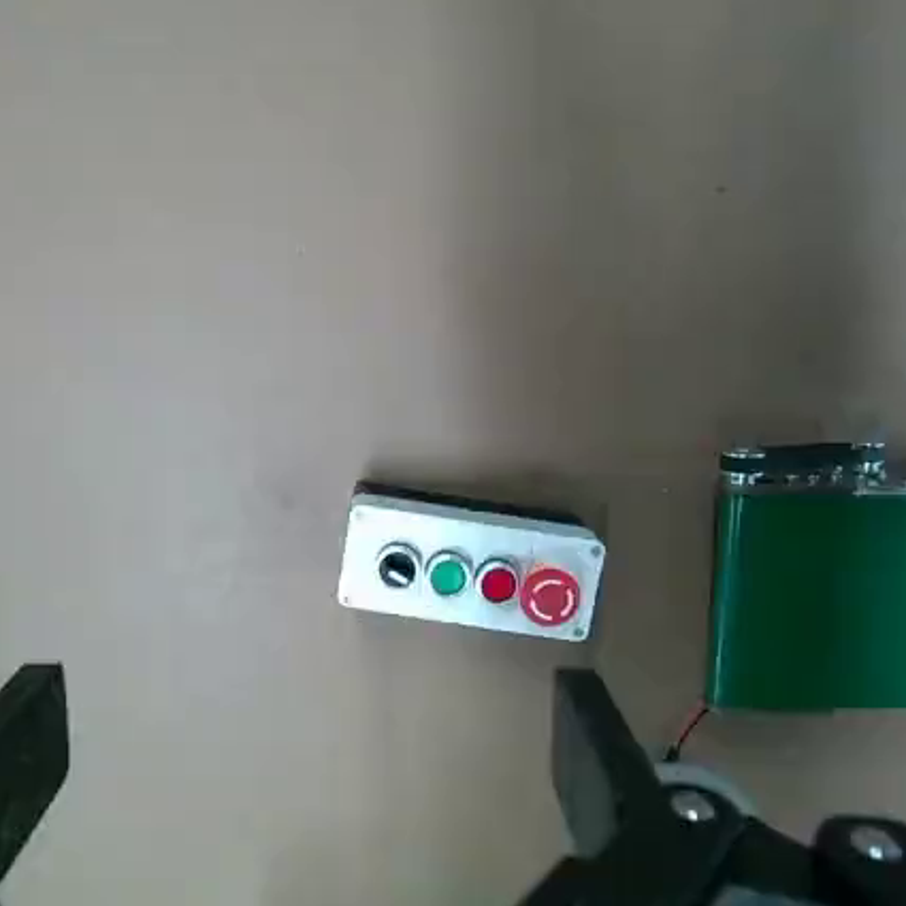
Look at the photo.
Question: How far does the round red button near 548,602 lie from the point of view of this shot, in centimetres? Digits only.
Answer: 52.8

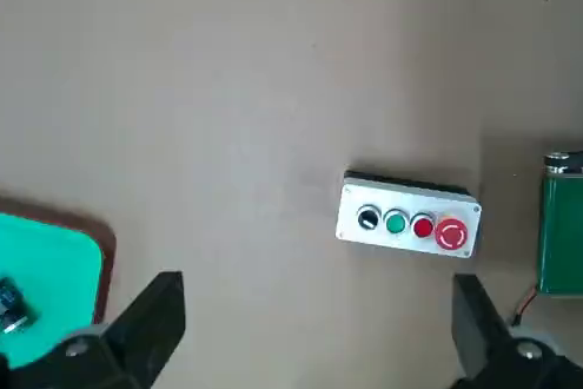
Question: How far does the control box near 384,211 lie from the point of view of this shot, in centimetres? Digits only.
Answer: 55.3

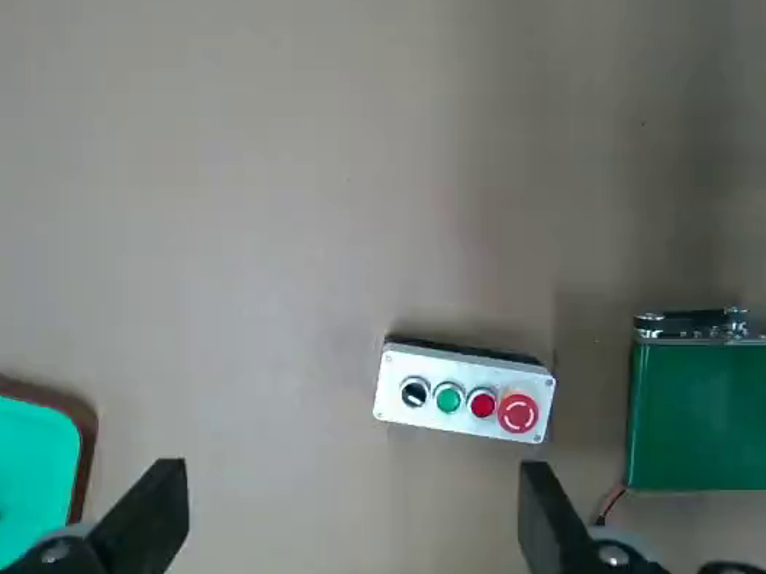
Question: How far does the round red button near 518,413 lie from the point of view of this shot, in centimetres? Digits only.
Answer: 52.8

